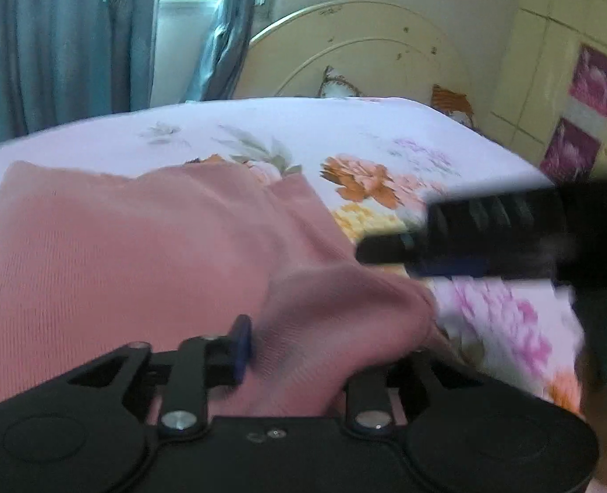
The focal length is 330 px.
<question>Tell me how far it is between the spot at pixel (367, 394) and the spot at pixel (503, 50). [meters]</question>
<answer>Roughly 2.853 m.</answer>
<question>Tell me how far it is between the spot at pixel (489, 359) and the spot at pixel (220, 48). [meters]</question>
<answer>Roughly 1.281 m.</answer>
<question>Tell me how far it is between the spot at pixel (90, 371) and the spot at pixel (94, 66). [meters]</question>
<answer>Roughly 1.253 m.</answer>
<question>Which one's nearer, the spot at pixel (220, 48) or the spot at pixel (367, 394)?</question>
<answer>The spot at pixel (367, 394).</answer>
<question>how far away is the spot at pixel (503, 50) from the camera in this shot
[meters]</question>
<answer>Roughly 1.874 m.</answer>
<question>In terms of depth, which comes first from the camera: the spot at pixel (489, 359) or the spot at pixel (90, 371)?</question>
<answer>The spot at pixel (90, 371).</answer>
<question>depth from camera for the spot at pixel (228, 63)
[meters]</question>
<answer>Roughly 1.107 m.</answer>
